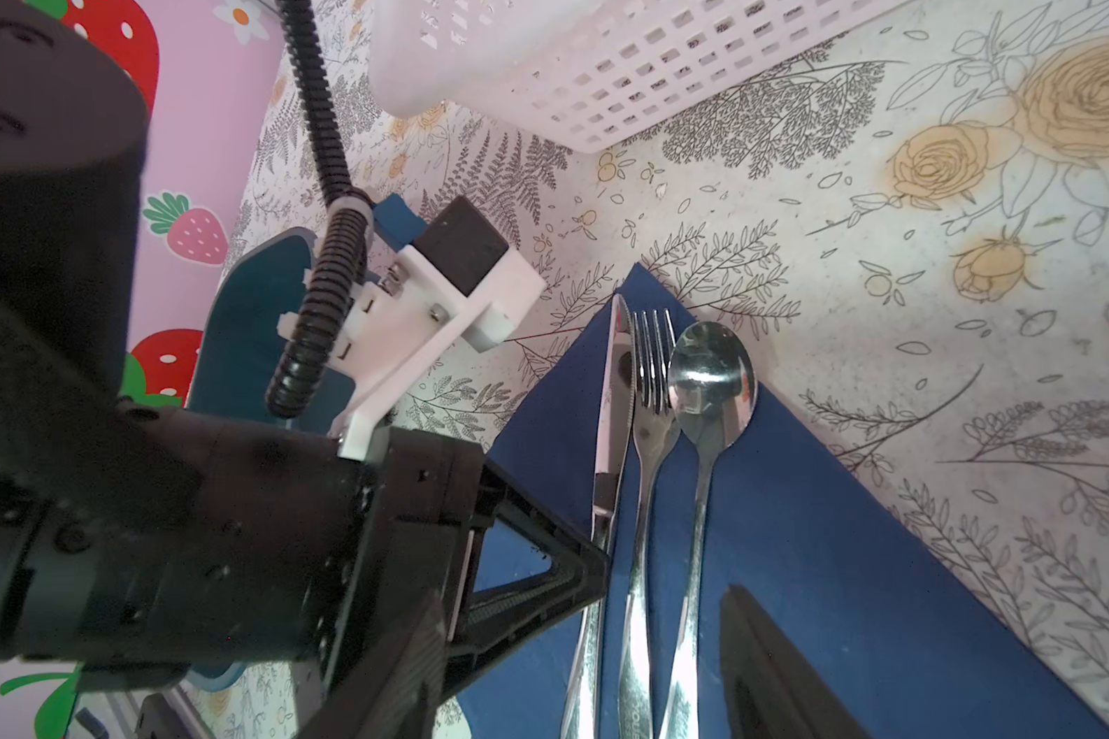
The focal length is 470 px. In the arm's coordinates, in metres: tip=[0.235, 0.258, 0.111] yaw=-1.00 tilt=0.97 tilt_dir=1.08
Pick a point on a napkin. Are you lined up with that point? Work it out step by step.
Napkin: pixel (959, 702)
Going straight down, the gripper lands at: (731, 574)
Error right in the picture ~ 0.060 m
Error up in the picture ~ -0.028 m
Picture right, in the arm's axes = (cos(yaw), sin(yaw)) = (cos(-1.00), sin(-1.00)) = (0.540, -0.841)
Picture up, in the arm's axes = (-sin(yaw), cos(yaw)) = (0.841, 0.540)
Move = error right * picture right + error up * picture up = 0.060 * (0.540, -0.841) + (-0.028) * (0.841, 0.540) = (0.009, -0.066) m
Target = tip + move = (0.235, 0.258) + (0.009, -0.066) = (0.244, 0.192) m
Distance to move = sqrt(0.009**2 + (-0.066)**2) = 0.067 m
Lined up (within 0.02 m)? 0.067 >= 0.02, so no
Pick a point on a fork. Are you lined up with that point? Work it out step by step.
Fork: pixel (656, 426)
Going straight down, the gripper lands at: (731, 574)
Error right in the picture ~ -0.024 m
Error up in the picture ~ 0.053 m
Picture right, in the arm's axes = (cos(yaw), sin(yaw)) = (cos(-1.00), sin(-1.00)) = (0.540, -0.841)
Picture up, in the arm's axes = (-sin(yaw), cos(yaw)) = (0.841, 0.540)
Move = error right * picture right + error up * picture up = -0.024 * (0.540, -0.841) + 0.053 * (0.841, 0.540) = (0.032, 0.049) m
Target = tip + move = (0.235, 0.258) + (0.032, 0.049) = (0.267, 0.307) m
Distance to move = sqrt(0.032**2 + 0.049**2) = 0.059 m
Lined up (within 0.02 m)? 0.059 >= 0.02, so no
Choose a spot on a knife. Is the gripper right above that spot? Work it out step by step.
Knife: pixel (619, 368)
Going straight down, the gripper lands at: (731, 574)
Error right in the picture ~ -0.040 m
Error up in the picture ~ 0.078 m
Picture right, in the arm's axes = (cos(yaw), sin(yaw)) = (cos(-1.00), sin(-1.00)) = (0.540, -0.841)
Picture up, in the arm's axes = (-sin(yaw), cos(yaw)) = (0.841, 0.540)
Move = error right * picture right + error up * picture up = -0.040 * (0.540, -0.841) + 0.078 * (0.841, 0.540) = (0.044, 0.076) m
Target = tip + move = (0.235, 0.258) + (0.044, 0.076) = (0.279, 0.334) m
Distance to move = sqrt(0.044**2 + 0.076**2) = 0.088 m
Lined up (within 0.02 m)? 0.088 >= 0.02, so no
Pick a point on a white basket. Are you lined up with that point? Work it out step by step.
White basket: pixel (633, 33)
Going straight down, the gripper lands at: (731, 574)
Error right in the picture ~ 0.010 m (measured parallel to the ground, though from here the point appears left of the landing spot)
Error up in the picture ~ 0.165 m
Picture right, in the arm's axes = (cos(yaw), sin(yaw)) = (cos(-1.00), sin(-1.00)) = (0.540, -0.841)
Picture up, in the arm's axes = (-sin(yaw), cos(yaw)) = (0.841, 0.540)
Move = error right * picture right + error up * picture up = 0.010 * (0.540, -0.841) + 0.165 * (0.841, 0.540) = (0.144, 0.081) m
Target = tip + move = (0.235, 0.258) + (0.144, 0.081) = (0.379, 0.339) m
Distance to move = sqrt(0.144**2 + 0.081**2) = 0.165 m
Lined up (within 0.02 m)? 0.165 >= 0.02, so no
